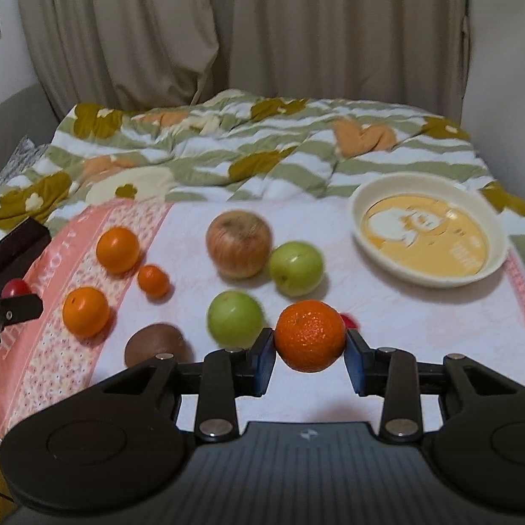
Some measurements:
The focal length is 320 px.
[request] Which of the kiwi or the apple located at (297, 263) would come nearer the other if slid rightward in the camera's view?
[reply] The kiwi
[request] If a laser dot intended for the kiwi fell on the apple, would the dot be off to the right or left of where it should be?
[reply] Right
